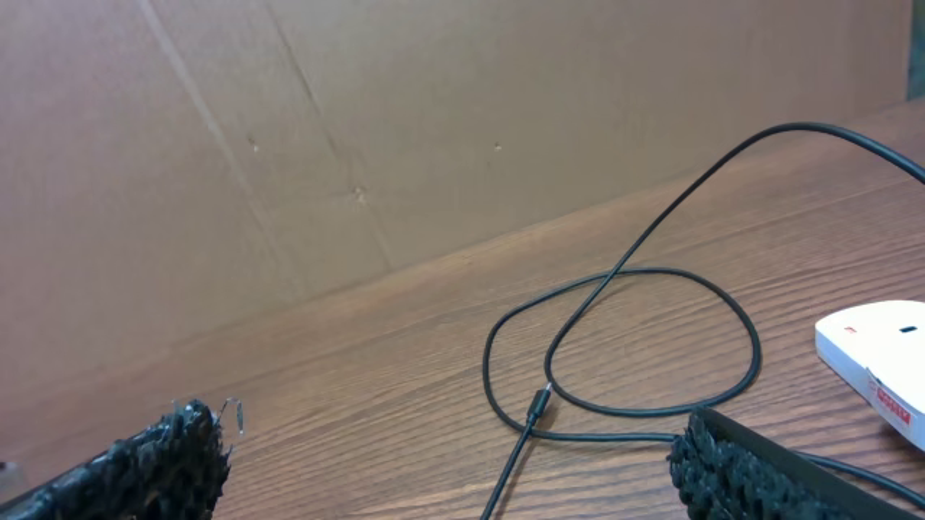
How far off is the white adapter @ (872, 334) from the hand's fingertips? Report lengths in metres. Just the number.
0.295
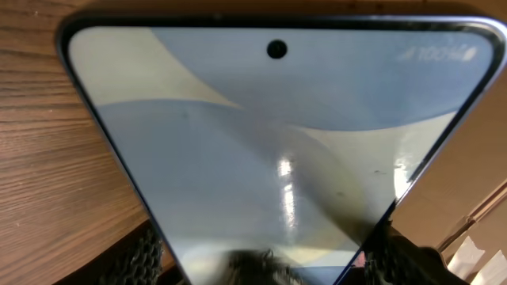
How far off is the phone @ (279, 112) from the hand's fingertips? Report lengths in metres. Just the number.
0.056
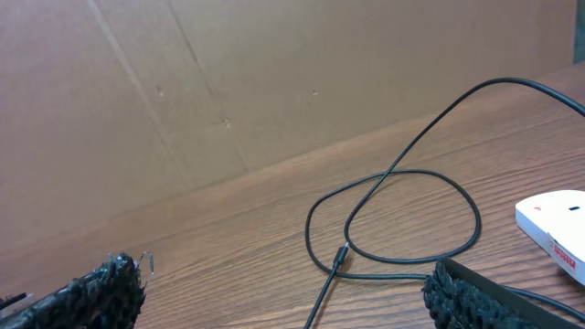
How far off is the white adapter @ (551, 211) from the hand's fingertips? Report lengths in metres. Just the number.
0.295
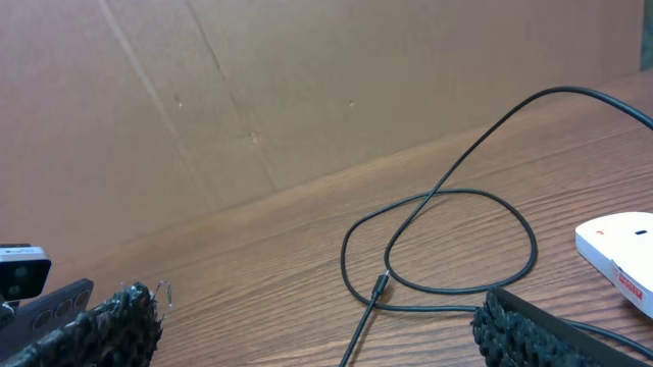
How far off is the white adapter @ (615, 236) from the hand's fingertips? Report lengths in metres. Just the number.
0.294
